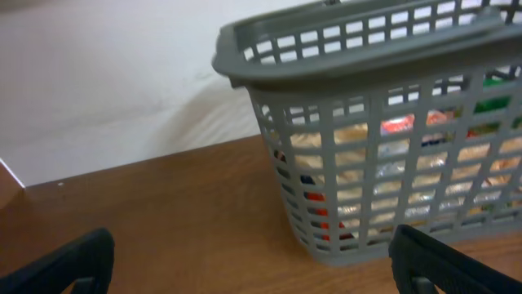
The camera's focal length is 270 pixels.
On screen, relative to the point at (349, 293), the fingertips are higher.
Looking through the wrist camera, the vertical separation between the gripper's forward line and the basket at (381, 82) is 0.037 m up.
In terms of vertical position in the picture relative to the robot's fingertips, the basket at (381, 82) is further up.
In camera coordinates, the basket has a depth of 0.161 m.
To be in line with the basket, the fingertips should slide 0.073 m right.
